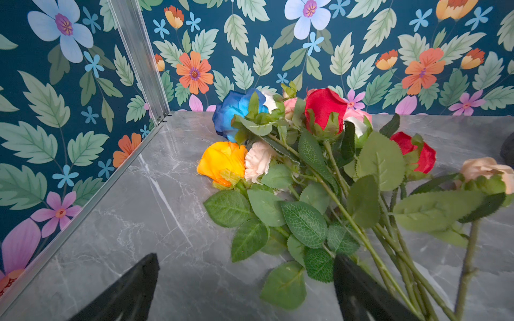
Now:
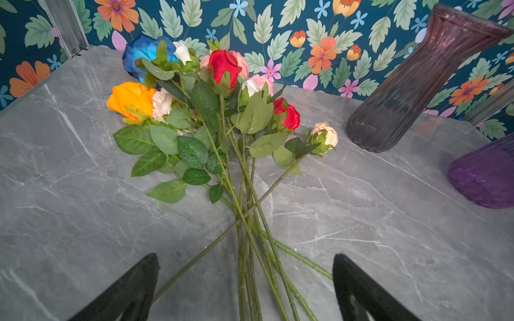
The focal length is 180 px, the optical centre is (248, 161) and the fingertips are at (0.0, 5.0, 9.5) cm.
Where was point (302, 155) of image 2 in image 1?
[478, 218]
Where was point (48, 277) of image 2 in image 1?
out of view
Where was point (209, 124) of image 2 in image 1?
[329, 184]
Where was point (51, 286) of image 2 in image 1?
out of view
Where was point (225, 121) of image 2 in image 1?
[340, 176]
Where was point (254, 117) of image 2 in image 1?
[382, 165]
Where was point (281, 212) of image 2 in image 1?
out of view
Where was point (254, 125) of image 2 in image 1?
[385, 177]
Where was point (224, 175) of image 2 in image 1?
[359, 257]
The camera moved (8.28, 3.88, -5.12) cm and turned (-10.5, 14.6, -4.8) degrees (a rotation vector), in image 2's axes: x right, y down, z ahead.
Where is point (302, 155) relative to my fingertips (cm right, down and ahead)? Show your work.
Same point in image 1: (478, 218)
Lens distortion: small
Corrected for the turn = (478, 218) rotated by (10.5, -14.6, 4.8) degrees = (377, 187)
Parallax in x = 377 − 302 = 75 px
Pixels from centre = 377 − 248 = 129 px
Depth = (focal length × move right − pixels from centre × move ahead) / parallax = (180 × 8.28 − 129 × (-5.12)) / 75 = (1490.4 − (-660.48)) / 75 = 2150.88 / 75 = 28.7 cm
Right of the camera = (x − centre x) × depth / focal length = (302 − 248) × 28.7 / 180 = 8.6 cm
Down from the camera = (y − centre y) × depth / focal length = (155 − 161) × 28.7 / 180 = -1.0 cm
Offset = (right, down, depth) − fingertips = (8.6, -1.0, 28.7) − (0.0, 5.0, 9.5) = (8.6, -6.0, 19.2) cm
If I closed now, would that point be between the fingertips? no
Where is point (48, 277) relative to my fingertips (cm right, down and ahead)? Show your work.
Same point in image 1: out of view, so can't triangulate
Depth by eye ≈ 16.1 cm
Right of the camera ≈ -18.0 cm
Down from the camera ≈ 9.8 cm
Offset = (right, down, depth) − fingertips = (-18.0, 9.8, 16.1) − (0.0, 5.0, 9.5) = (-18.0, 4.8, 6.6) cm
If I closed now, would that point be between the fingertips? no
